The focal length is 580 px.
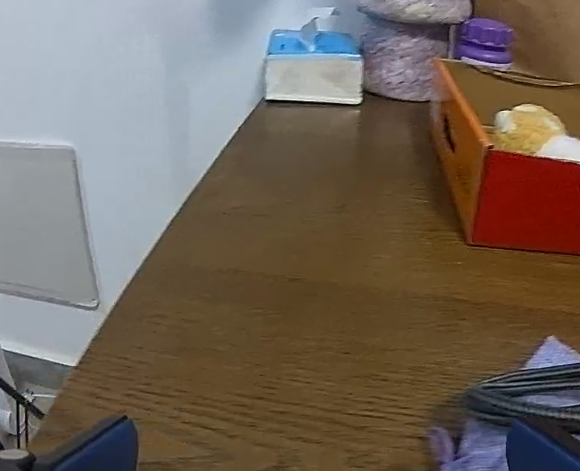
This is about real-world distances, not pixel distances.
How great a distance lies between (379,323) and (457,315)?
1.84 inches

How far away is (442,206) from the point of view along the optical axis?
0.42 metres

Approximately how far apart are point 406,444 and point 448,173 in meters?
0.26

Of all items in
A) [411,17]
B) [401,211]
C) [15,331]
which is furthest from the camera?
[15,331]

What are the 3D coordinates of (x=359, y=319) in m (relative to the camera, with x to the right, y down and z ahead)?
(0.037, 0.045, 0.306)

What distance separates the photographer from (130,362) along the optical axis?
0.27 metres

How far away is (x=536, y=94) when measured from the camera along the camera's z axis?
526 millimetres

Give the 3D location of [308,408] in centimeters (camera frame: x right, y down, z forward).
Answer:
(0.8, 7.7, 25.2)

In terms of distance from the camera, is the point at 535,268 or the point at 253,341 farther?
the point at 535,268

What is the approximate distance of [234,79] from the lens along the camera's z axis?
2.543 ft

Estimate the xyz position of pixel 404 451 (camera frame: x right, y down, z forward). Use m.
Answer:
(0.048, 0.092, 0.231)

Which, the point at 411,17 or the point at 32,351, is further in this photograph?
the point at 32,351

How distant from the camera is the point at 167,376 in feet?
0.88

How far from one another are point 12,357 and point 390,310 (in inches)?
43.19

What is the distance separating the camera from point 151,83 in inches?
31.53

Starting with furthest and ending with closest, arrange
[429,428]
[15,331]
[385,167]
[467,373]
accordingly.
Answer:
[15,331] > [385,167] > [467,373] > [429,428]

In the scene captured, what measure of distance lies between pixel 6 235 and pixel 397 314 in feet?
2.96

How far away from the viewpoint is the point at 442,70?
479mm

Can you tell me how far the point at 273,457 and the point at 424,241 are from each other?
196mm

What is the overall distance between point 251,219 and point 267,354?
0.13 meters

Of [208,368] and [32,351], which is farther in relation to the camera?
[32,351]

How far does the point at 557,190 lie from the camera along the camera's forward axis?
338 mm

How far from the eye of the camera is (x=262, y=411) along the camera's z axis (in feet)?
0.82
